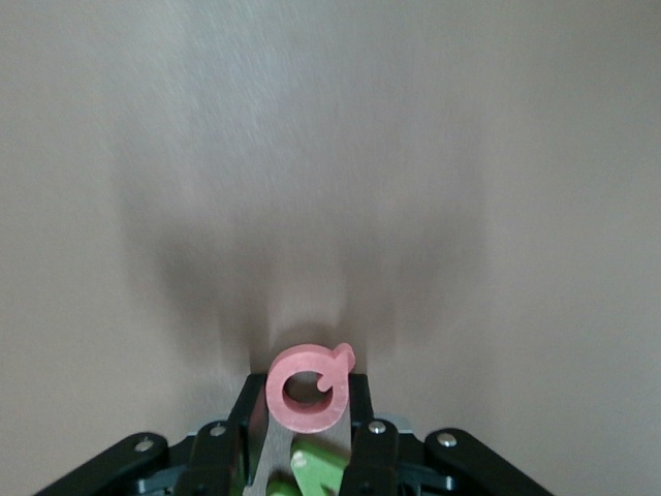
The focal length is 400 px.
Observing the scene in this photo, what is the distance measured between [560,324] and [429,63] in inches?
4.73

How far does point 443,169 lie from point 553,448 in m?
0.132

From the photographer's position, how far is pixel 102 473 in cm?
9.7

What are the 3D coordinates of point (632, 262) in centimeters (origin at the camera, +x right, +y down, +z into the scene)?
(12.7, 0.6, 16.7)

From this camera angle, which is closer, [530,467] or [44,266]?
[44,266]

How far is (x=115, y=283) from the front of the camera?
6.02 inches

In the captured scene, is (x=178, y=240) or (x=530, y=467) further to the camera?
(x=530, y=467)

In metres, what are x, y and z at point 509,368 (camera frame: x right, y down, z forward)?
(0.075, 0.050, 0.169)

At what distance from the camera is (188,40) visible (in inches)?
5.68

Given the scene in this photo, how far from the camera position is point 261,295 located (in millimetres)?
158

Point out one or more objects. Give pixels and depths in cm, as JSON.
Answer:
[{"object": "red-orange letter", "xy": [309, 404], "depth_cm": 15.4}]

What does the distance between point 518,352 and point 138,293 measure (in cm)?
15.7

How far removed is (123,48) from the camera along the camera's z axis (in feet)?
0.469

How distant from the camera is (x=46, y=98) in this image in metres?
0.143

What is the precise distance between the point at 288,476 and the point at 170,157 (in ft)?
0.453

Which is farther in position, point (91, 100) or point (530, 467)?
point (530, 467)

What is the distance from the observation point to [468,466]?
96mm

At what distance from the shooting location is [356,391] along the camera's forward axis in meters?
0.141
